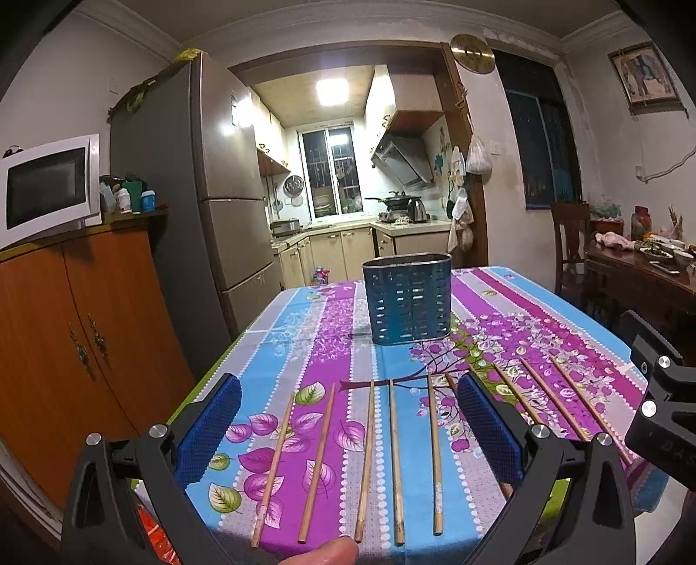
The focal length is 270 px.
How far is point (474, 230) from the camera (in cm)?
158.4
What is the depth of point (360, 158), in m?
3.427
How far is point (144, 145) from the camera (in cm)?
76.7
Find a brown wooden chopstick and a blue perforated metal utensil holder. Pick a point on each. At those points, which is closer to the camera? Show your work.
Brown wooden chopstick: pixel (361, 518), depth ≈ 17.4 cm
Blue perforated metal utensil holder: pixel (409, 289), depth ≈ 43.1 cm
Comparison: 17.4 < 43.1
Closer: brown wooden chopstick
